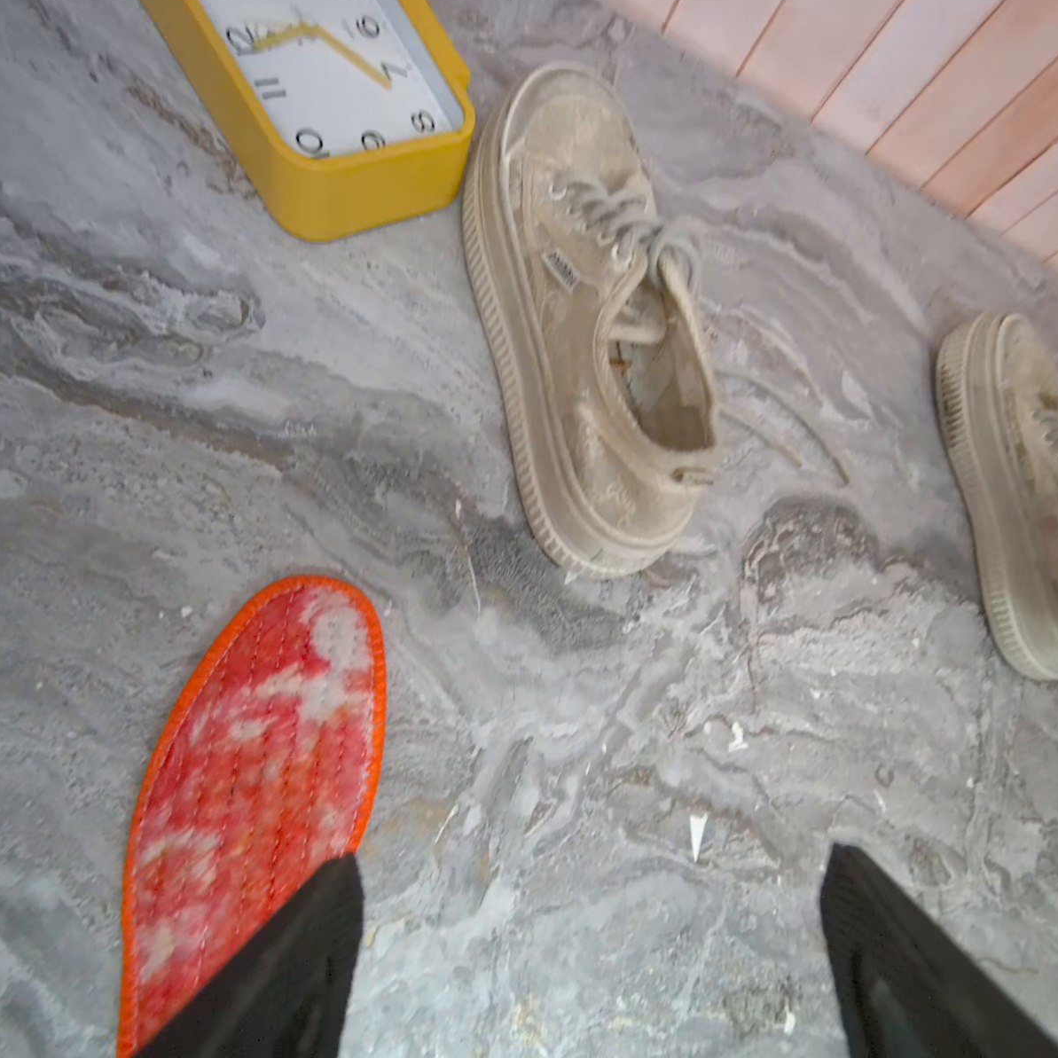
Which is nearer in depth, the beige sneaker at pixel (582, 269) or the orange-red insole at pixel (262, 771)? The orange-red insole, by the look of it.
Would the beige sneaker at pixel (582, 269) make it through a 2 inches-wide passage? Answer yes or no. No.
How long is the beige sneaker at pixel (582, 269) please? Approximately 23.0 centimetres.
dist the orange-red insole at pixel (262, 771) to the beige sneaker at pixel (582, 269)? It's about 21.7 centimetres.
